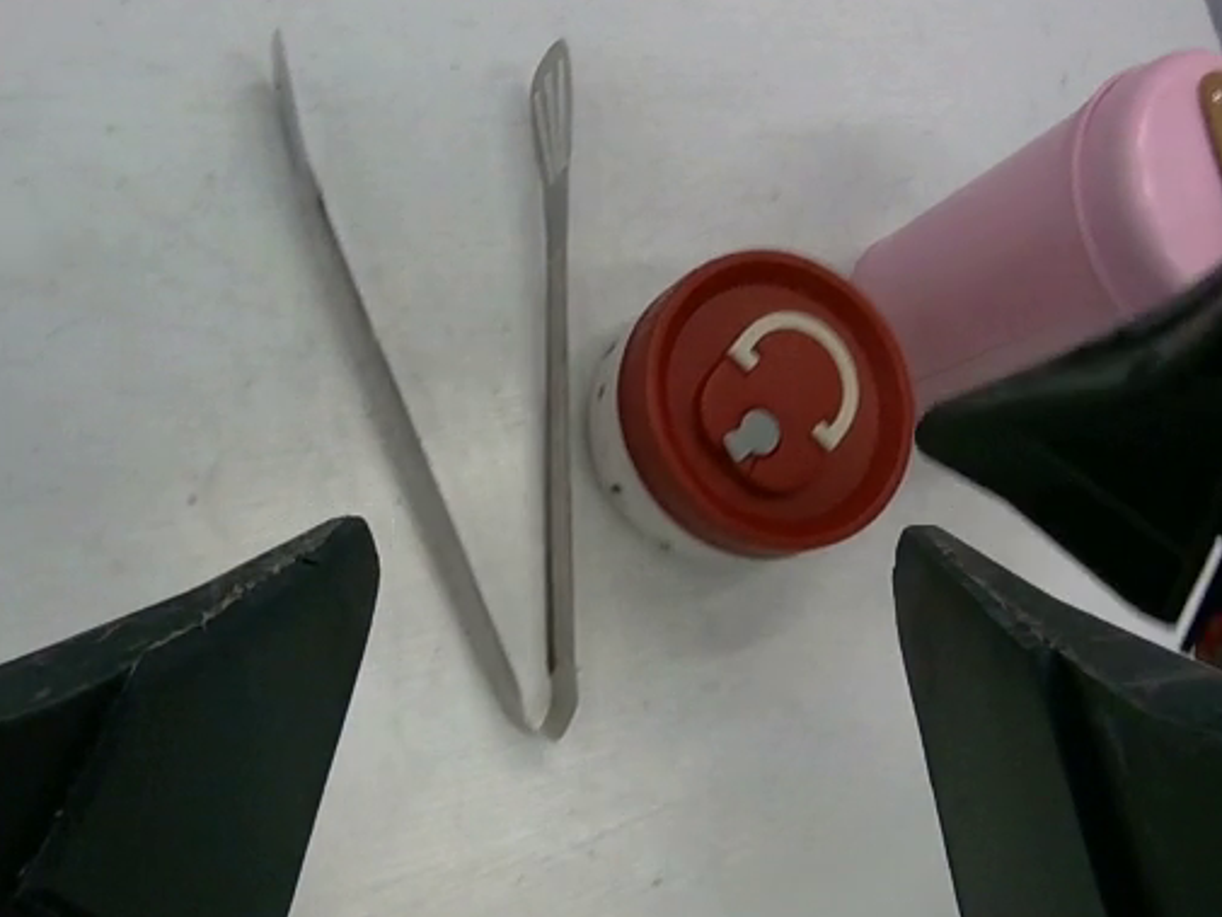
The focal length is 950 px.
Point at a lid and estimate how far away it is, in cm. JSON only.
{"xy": [765, 402], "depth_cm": 35.1}
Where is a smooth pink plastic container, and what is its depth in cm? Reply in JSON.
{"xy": [1114, 211], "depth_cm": 31.6}
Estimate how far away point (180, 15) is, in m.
0.358
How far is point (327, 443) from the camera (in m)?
0.347
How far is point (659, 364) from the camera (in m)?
0.338
